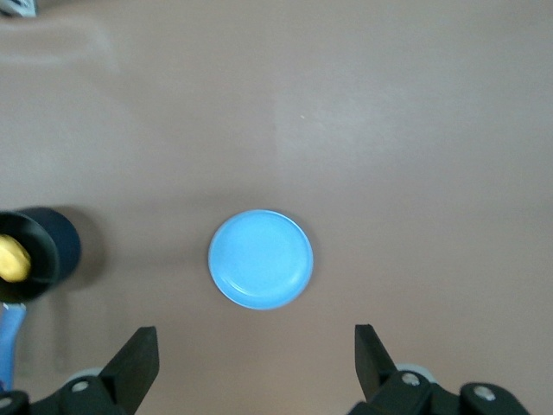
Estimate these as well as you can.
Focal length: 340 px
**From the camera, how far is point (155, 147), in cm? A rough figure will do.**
63 centimetres

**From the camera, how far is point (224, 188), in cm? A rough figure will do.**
65 centimetres

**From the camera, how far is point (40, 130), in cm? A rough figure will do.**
63 centimetres

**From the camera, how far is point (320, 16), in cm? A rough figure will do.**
60 centimetres

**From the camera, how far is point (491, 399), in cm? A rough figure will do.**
9 centimetres

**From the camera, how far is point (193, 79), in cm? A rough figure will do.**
61 centimetres

